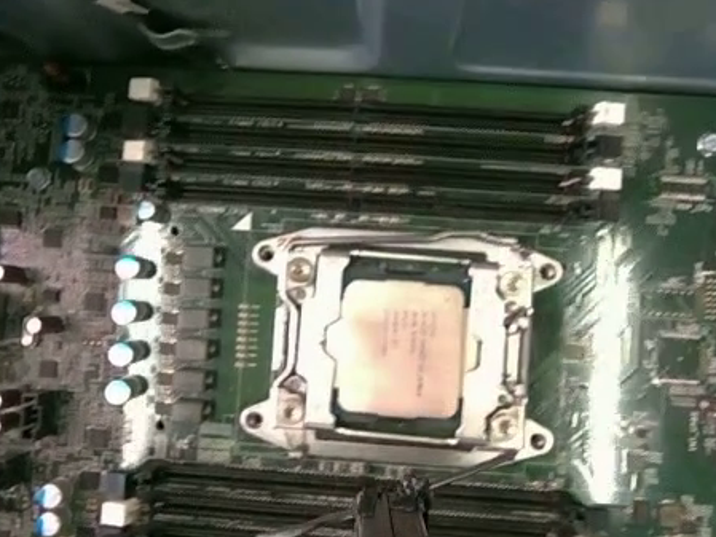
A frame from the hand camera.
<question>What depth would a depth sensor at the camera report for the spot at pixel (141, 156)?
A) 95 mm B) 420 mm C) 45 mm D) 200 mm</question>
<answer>D) 200 mm</answer>
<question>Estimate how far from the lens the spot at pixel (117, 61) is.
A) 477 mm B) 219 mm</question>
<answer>B) 219 mm</answer>
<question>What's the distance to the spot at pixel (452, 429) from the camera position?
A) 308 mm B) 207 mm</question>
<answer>B) 207 mm</answer>
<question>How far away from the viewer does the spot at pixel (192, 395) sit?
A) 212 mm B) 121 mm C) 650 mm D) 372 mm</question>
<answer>A) 212 mm</answer>
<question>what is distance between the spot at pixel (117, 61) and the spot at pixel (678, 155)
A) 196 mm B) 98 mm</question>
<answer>A) 196 mm</answer>
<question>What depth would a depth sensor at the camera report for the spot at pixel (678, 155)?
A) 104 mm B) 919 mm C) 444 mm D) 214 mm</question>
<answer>D) 214 mm</answer>
